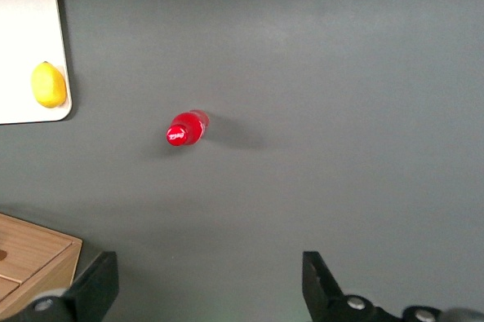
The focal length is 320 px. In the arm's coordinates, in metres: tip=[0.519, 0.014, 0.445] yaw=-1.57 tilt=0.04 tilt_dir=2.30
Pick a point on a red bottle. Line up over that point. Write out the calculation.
Red bottle: pixel (184, 130)
Where the gripper would land: (230, 139)
Gap right in the picture ≈ -0.057 m
Gap up in the picture ≈ 0.037 m
Picture right, in the arm's axes = (cos(yaw), sin(yaw)) = (cos(-1.57), sin(-1.57)) = (0.001, -1.000)
Picture up, in the arm's axes = (-sin(yaw), cos(yaw)) = (1.000, 0.001)
Move = gap right × picture right + gap up × picture up = -0.057 × (0.001, -1.000) + 0.037 × (1.000, 0.001) = (0.037, 0.057) m
Target = tip + move = (0.519, 0.014) + (0.037, 0.057) = (0.556, 0.071) m
Distance to move = √(0.037² + 0.057²) = 0.068 m
Lined up already (within 0.02 m)? 0.068 ≥ 0.02, so no
